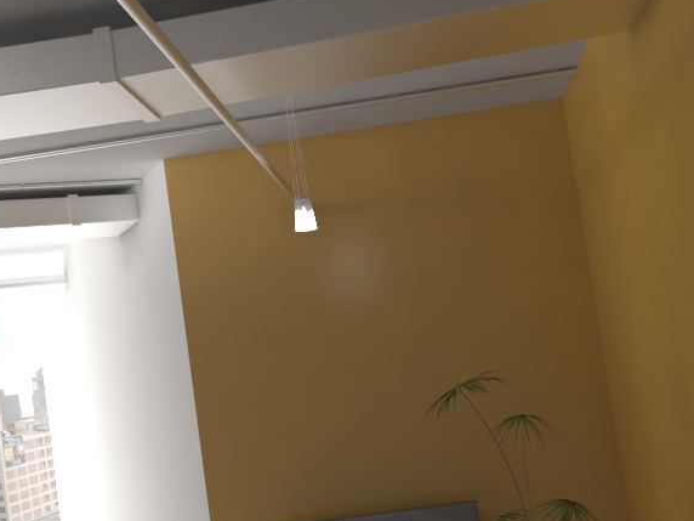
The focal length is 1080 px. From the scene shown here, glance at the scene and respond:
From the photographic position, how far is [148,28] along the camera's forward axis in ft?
16.4

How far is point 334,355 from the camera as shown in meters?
10.6

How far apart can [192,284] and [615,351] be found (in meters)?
4.17

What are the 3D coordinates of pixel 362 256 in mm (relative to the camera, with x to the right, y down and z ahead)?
(151, -34, 10663)

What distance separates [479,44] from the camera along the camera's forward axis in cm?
699

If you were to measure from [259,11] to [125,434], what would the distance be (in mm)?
8097

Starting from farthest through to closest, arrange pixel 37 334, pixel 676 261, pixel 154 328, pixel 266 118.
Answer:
pixel 37 334 → pixel 154 328 → pixel 266 118 → pixel 676 261

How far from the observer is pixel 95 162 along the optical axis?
10.6m

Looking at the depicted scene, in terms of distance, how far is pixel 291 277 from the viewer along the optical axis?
10704 mm

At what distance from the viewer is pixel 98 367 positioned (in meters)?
14.3

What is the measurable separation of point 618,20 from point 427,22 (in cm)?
140

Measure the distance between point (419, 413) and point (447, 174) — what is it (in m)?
2.37

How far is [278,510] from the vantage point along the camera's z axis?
413 inches

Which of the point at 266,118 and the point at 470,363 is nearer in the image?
the point at 266,118

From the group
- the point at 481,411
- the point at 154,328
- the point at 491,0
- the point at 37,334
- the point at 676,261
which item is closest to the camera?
the point at 491,0

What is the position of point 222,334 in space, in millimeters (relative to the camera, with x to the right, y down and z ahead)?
(-1235, 737, 10709)

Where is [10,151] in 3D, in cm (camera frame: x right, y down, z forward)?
(-302, -98, 978)

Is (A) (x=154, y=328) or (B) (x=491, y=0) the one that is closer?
(B) (x=491, y=0)

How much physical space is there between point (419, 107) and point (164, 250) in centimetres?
304

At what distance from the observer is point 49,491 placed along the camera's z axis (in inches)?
696

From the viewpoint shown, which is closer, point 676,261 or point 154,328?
point 676,261

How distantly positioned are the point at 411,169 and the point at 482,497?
129 inches

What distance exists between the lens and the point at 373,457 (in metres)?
10.5
